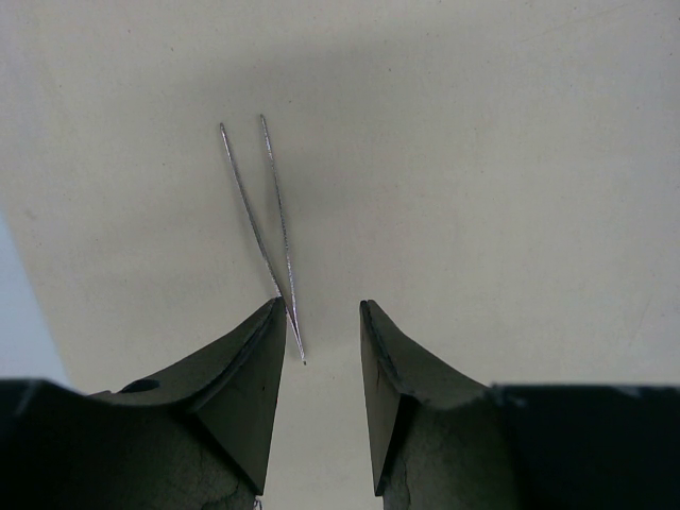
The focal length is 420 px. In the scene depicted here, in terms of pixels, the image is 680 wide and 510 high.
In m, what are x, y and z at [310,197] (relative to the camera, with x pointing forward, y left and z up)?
(0.221, 0.014, 0.033)

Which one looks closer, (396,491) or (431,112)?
(396,491)

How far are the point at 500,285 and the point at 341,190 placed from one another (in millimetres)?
113

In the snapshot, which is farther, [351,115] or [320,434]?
[320,434]

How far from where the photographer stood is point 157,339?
0.23m

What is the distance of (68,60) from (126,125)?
0.04 meters

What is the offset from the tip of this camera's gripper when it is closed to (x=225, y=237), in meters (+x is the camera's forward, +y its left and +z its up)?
(0.072, 0.054, 0.029)

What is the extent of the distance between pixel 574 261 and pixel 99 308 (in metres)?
0.28

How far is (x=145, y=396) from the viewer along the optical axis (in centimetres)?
6.5

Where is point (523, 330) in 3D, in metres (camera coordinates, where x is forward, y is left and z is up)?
(0.263, -0.117, -0.045)

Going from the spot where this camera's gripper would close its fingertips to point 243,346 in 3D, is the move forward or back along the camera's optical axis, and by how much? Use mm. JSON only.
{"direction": "back", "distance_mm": 52}

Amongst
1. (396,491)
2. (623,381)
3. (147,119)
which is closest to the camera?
(396,491)

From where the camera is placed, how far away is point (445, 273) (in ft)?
0.80

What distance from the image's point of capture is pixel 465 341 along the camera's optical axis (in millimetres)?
260

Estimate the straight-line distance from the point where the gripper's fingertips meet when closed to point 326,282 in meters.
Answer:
0.09

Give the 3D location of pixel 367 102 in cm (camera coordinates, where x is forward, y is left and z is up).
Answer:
(20.9, -1.5, 7.9)

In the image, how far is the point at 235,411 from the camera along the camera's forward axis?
0.256 ft

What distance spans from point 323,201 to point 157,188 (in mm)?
84

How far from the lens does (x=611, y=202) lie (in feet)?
0.80

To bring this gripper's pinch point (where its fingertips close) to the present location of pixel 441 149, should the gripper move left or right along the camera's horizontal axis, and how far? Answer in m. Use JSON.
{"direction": "right", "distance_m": 0.060}

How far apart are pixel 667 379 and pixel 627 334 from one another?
56mm

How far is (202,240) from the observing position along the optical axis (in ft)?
0.72

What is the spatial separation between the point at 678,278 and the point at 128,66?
1.116ft

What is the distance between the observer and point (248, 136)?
20.7 cm

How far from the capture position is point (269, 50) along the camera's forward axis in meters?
0.20

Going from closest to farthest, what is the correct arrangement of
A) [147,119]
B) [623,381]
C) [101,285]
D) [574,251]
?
1. [147,119]
2. [101,285]
3. [574,251]
4. [623,381]

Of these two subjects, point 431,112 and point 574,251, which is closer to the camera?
point 431,112
